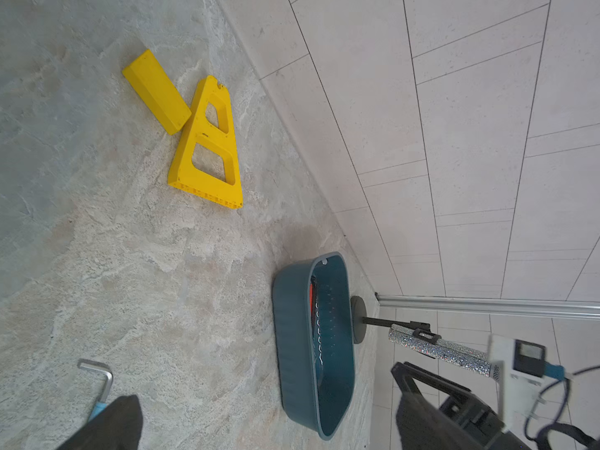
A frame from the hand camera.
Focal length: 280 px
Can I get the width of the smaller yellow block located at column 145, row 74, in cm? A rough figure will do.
3

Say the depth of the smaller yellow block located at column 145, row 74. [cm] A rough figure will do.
24

